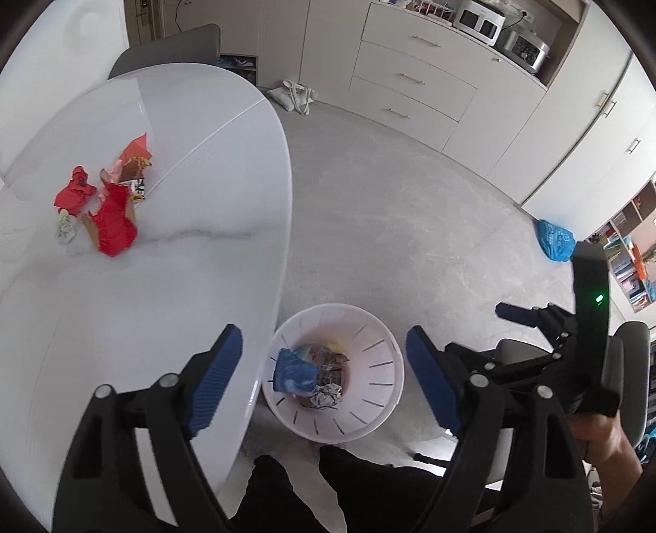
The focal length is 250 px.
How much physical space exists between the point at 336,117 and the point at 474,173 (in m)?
1.132

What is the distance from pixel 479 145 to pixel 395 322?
1.393 metres

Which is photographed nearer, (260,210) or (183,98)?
(260,210)

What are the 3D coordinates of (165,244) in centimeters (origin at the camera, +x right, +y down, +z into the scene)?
(-16.4, -2.3, 22.6)

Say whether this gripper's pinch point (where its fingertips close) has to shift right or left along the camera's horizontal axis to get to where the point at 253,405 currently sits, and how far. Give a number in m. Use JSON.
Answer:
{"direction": "left", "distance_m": 0.058}

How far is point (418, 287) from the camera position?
3.652ft

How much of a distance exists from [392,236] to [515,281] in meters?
0.893

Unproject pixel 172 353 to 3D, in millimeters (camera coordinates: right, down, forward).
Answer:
(-132, 76, 184)

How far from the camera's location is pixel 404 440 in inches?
31.61

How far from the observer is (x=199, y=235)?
9.33 inches

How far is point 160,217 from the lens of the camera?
239 mm

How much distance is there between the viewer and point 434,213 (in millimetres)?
1340

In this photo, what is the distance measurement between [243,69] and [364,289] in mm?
2056

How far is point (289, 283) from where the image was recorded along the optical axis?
1.026m

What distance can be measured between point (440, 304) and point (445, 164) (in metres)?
1.115

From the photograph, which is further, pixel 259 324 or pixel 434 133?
pixel 434 133

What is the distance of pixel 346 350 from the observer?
0.604m

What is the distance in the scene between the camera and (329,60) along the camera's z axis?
1.335 meters

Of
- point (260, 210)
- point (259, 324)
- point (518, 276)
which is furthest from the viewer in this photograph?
point (518, 276)

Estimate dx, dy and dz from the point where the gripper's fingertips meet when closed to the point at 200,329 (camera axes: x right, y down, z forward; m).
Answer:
(-0.107, 0.020, 0.068)

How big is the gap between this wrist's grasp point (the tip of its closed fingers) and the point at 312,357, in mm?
504

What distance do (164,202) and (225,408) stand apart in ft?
0.764

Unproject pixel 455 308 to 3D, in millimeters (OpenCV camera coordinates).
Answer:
(641, 203, 1094)

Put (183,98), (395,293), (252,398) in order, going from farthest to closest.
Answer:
(395,293), (183,98), (252,398)

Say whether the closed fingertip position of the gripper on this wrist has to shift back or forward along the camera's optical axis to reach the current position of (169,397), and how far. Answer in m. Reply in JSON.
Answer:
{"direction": "back", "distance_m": 0.069}

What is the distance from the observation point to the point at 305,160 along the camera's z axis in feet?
4.483

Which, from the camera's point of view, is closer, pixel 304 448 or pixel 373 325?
pixel 373 325
